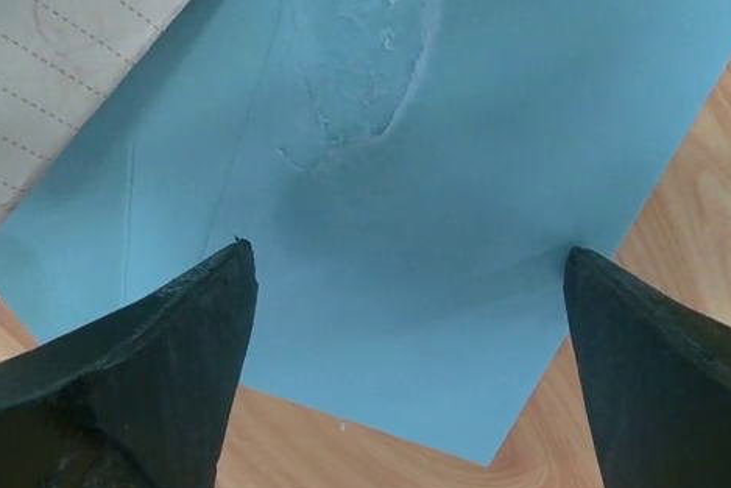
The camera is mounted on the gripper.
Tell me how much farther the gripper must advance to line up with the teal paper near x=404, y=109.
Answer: 17 millimetres
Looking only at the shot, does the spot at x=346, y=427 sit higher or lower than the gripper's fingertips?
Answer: lower
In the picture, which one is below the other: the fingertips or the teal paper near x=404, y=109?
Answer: the fingertips
